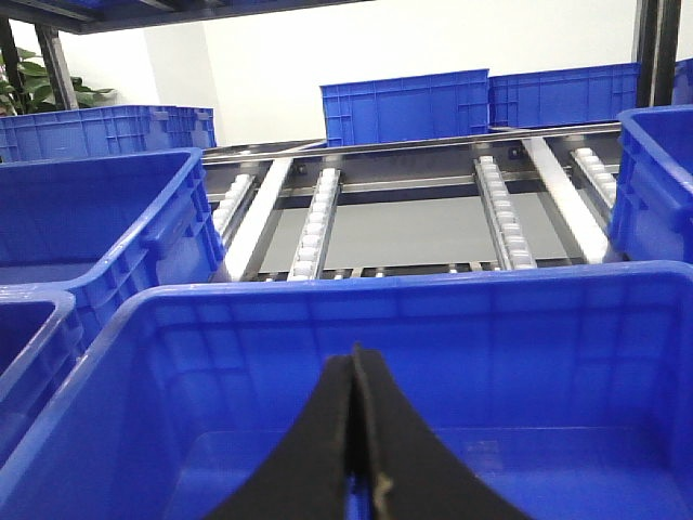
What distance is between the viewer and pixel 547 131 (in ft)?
3.459

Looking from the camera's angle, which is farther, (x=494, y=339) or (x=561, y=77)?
(x=561, y=77)

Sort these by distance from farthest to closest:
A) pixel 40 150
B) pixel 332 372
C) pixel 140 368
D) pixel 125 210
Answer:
pixel 40 150 → pixel 125 210 → pixel 140 368 → pixel 332 372

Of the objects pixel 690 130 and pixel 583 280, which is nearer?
pixel 583 280

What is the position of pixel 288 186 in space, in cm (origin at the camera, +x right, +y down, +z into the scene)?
(-10.7, -12.0, 104.8)

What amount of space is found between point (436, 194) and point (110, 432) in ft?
2.671

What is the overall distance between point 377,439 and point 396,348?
35.7 cm

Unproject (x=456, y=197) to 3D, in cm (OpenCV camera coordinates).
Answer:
(22.8, -10.0, 107.2)

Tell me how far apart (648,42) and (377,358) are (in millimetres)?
1981

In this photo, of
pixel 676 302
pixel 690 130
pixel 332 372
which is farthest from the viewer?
pixel 690 130

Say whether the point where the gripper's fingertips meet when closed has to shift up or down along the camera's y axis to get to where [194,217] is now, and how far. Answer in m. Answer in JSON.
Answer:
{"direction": "up", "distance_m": 0.071}

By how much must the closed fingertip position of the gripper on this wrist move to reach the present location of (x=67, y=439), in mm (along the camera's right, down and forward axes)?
(-172, 86, 214)

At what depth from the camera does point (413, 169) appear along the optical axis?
107.5 cm

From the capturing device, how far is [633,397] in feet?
1.442

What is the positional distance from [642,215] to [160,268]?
1.762 feet

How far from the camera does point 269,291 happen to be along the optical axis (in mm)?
415

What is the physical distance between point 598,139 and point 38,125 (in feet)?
4.627

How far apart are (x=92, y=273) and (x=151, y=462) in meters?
0.168

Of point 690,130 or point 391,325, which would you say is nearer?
point 391,325

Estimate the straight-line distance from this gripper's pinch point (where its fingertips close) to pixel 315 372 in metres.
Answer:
0.343

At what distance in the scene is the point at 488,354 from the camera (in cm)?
42.7

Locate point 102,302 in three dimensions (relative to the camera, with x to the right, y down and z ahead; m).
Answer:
(-0.214, 0.049, 0.477)

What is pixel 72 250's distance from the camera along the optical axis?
0.820m

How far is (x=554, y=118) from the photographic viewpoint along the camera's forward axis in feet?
5.672

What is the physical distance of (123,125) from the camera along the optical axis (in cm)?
147.1

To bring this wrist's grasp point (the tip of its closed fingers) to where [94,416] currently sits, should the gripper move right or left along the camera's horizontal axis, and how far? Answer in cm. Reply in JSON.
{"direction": "left", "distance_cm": 16.8}

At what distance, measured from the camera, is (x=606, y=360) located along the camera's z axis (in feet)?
1.387
